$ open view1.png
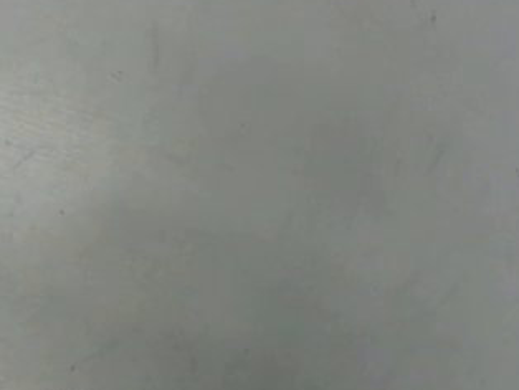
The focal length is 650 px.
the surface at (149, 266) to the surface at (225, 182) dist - 56 millimeters.
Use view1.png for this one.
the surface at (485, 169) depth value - 363 millimeters.
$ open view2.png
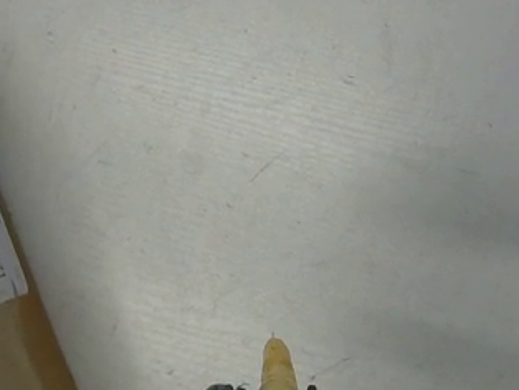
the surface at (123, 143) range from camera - 321 millimeters.
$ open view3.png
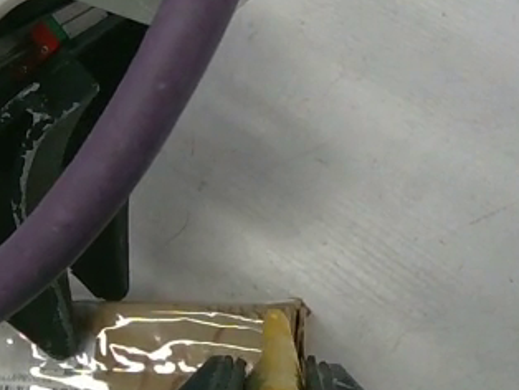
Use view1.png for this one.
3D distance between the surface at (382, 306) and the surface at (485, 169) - 96 millimeters.
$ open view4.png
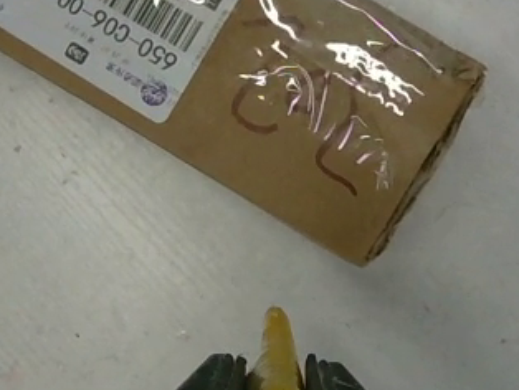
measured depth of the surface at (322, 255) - 261 millimeters.
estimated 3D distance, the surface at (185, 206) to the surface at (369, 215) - 97 millimeters.
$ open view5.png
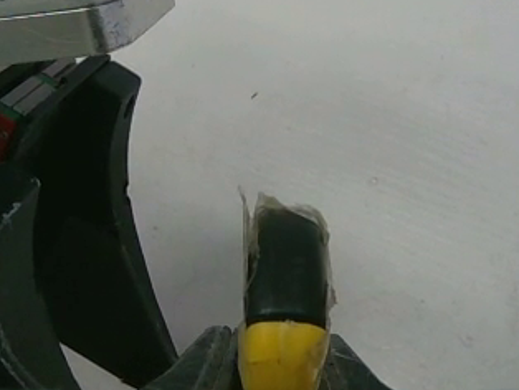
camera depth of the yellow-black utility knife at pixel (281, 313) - 104 millimeters.
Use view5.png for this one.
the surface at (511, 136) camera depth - 304 millimeters.
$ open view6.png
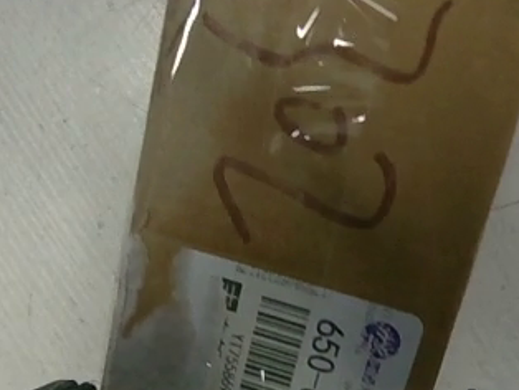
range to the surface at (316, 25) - 108 millimeters.
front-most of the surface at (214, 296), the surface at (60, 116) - The surface at (214, 296).
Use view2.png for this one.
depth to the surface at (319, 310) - 312 millimeters.
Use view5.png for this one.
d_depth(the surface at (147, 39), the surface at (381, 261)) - 95 millimeters.
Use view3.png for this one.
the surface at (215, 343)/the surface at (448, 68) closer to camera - The surface at (215, 343).
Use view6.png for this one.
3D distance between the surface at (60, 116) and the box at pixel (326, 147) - 128 millimeters.
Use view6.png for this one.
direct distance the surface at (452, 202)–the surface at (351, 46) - 33 millimeters.
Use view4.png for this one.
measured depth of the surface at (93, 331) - 274 millimeters.
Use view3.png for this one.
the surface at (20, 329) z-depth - 215 millimeters.
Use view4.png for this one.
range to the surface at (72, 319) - 274 millimeters.
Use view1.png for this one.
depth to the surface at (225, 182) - 328 millimeters.
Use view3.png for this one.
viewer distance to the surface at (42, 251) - 82 millimeters.
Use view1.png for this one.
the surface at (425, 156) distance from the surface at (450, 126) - 22 millimeters.
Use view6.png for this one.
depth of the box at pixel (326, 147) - 113 millimeters.
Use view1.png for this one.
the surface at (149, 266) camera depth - 321 millimeters.
